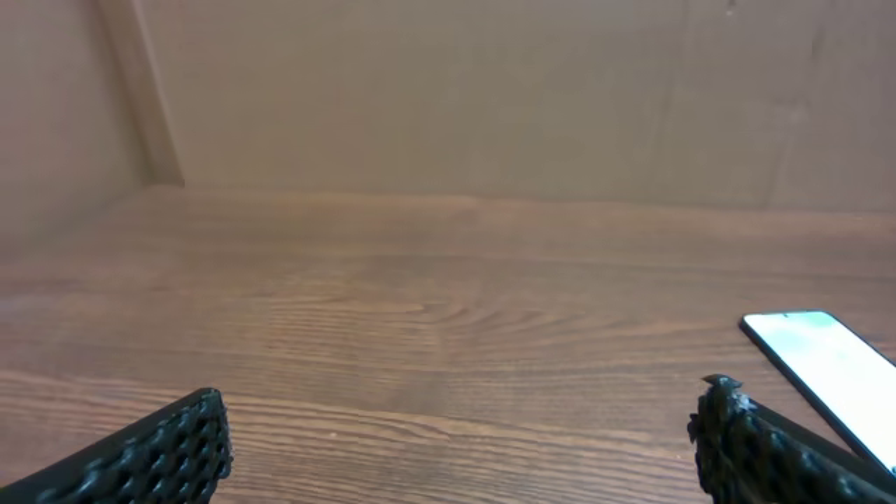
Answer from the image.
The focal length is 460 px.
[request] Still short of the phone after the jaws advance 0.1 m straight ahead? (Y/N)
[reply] Y
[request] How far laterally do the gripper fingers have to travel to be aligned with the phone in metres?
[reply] 0.278 m right
